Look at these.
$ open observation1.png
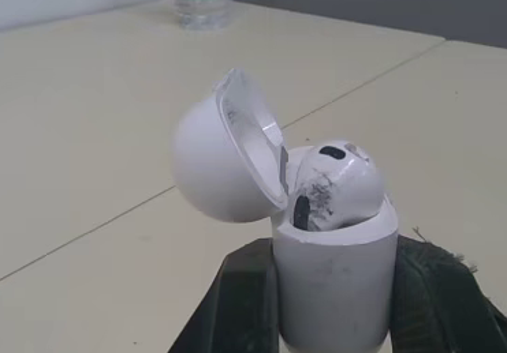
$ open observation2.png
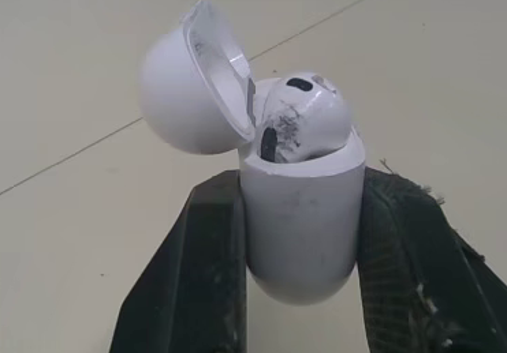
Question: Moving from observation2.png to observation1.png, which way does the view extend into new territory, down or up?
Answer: Up.

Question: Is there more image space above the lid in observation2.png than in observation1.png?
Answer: No.

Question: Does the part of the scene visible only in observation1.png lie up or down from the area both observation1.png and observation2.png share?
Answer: Up.

